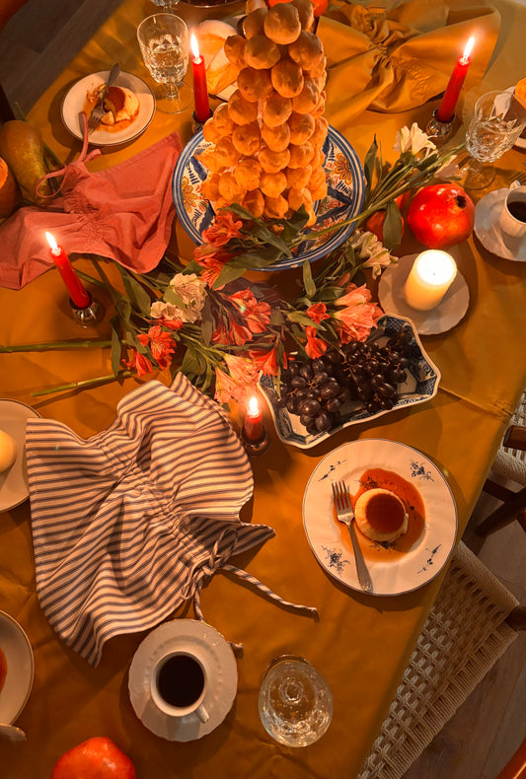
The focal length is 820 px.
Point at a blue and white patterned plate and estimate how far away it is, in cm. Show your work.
Location: (324, 209)
Opposite edges: (172, 191), (361, 199)
Apparent span = sqrt((361 - 172)**2 + (199 - 191)**2) = 189 px
True span ~ 26.6 cm
Distance from the camera = focal length * true span / apparent span = 820 * 26.6 / 189 = 115.4 cm
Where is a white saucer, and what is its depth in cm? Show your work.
Location: (212, 666)
Opposite edges: (171, 741), (196, 620)
Apparent span = sqrt((196 - 171)**2 + (741 - 620)**2) = 124 px
True span ~ 15.0 cm
Distance from the camera = focal length * true span / apparent span = 820 * 15.0 / 124 = 99.2 cm
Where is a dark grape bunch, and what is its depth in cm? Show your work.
Location: (346, 381)
Opposite edges: (278, 407), (416, 353)
Apparent span = sqrt((416 - 278)**2 + (407 - 353)**2) = 148 px
True span ~ 19.7 cm
Distance from the camera = focal length * true span / apparent span = 820 * 19.7 / 148 = 109.1 cm
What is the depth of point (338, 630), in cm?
105.2
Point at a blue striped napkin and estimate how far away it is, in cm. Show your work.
Location: (136, 514)
Opposite edges: (59, 634), (209, 399)
Apparent span = sqrt((209 - 59)**2 + (634 - 399)**2) = 279 px
True span ~ 36.1 cm
Distance from the camera = focal length * true span / apparent span = 820 * 36.1 / 279 = 106.1 cm
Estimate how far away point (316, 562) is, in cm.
107.9
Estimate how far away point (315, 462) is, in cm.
113.0
